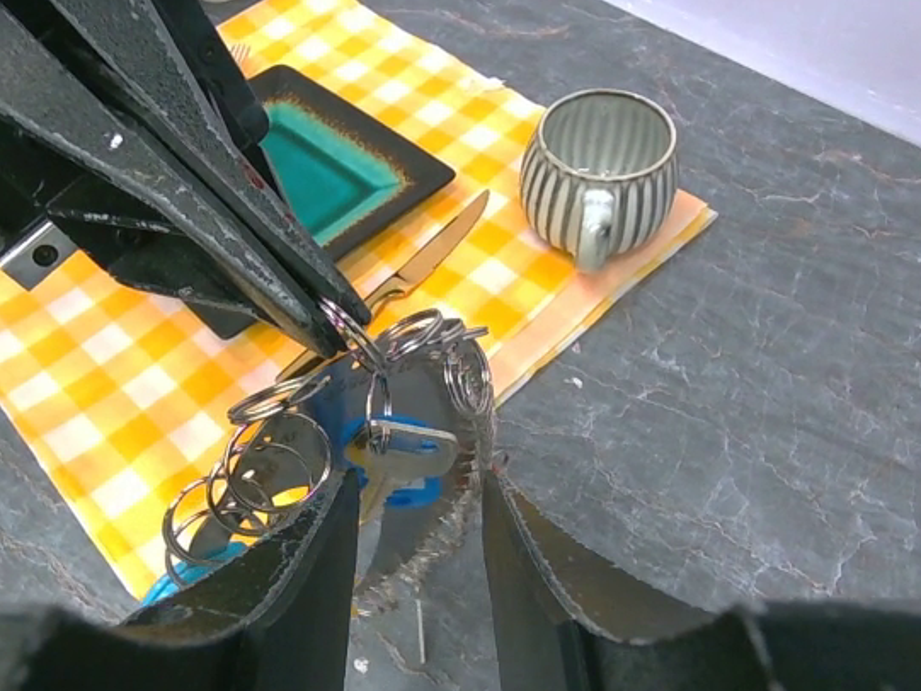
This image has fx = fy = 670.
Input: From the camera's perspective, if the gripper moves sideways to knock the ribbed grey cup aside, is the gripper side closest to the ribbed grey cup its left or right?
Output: right
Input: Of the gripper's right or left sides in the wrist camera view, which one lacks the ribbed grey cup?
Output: left
